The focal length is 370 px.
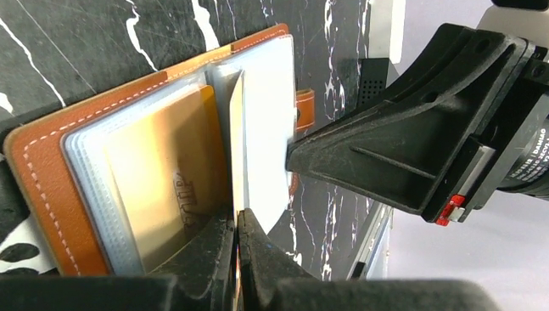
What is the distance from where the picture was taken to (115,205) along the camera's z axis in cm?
10.3

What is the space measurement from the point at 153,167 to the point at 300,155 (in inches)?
4.12

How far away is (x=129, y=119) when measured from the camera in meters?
0.104

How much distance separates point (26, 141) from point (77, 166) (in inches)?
0.56

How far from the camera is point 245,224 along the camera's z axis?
119 millimetres

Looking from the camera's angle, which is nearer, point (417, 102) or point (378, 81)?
point (417, 102)

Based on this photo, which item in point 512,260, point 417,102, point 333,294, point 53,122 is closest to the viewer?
point 333,294

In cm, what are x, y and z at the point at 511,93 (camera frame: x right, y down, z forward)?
(11.9, -3.1, 19.7)

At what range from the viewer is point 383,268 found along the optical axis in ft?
2.151

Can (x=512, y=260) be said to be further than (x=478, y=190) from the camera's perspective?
Yes

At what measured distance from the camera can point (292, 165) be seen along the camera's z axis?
207 mm

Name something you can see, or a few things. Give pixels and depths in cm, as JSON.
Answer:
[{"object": "card holder", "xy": [41, 184], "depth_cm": 8.5}]

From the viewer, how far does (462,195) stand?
205 millimetres

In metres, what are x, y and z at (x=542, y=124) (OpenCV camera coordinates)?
(0.142, -0.016, 0.208)

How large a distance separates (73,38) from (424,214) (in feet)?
0.632

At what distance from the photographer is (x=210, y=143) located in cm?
14.1

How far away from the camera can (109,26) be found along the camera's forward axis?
106 millimetres

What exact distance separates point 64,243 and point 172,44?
0.077 m
